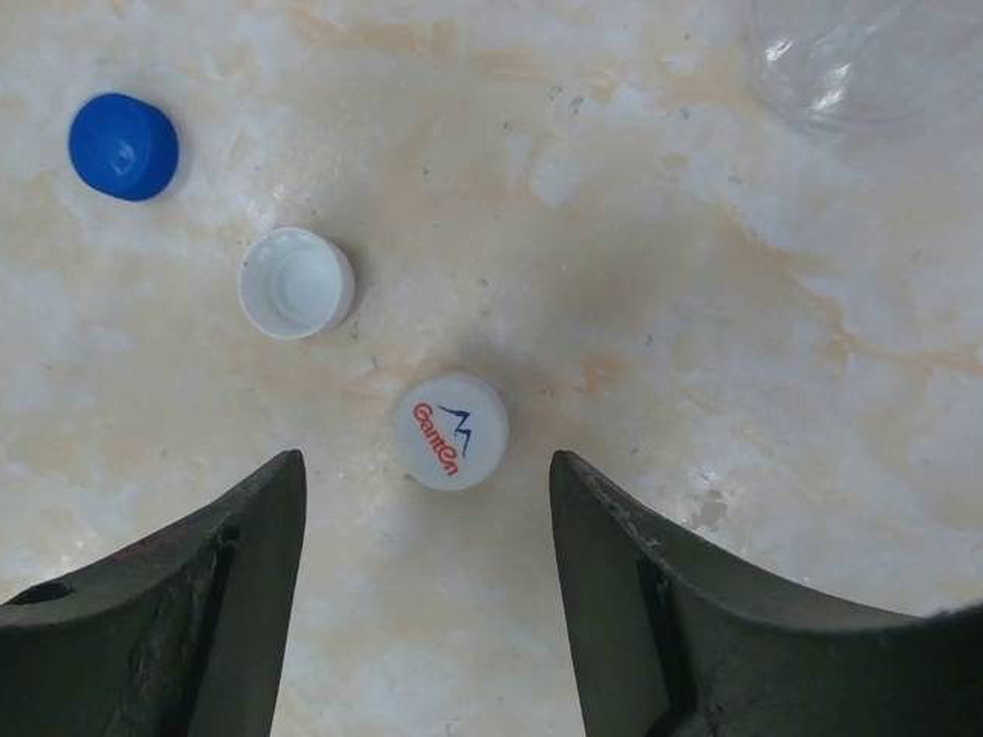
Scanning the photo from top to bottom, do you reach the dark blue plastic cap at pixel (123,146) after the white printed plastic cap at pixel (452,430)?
No.
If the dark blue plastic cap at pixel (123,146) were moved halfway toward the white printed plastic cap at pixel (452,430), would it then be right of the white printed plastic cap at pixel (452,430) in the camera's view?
No.
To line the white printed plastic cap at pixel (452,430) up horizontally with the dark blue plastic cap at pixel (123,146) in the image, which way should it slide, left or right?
Left.
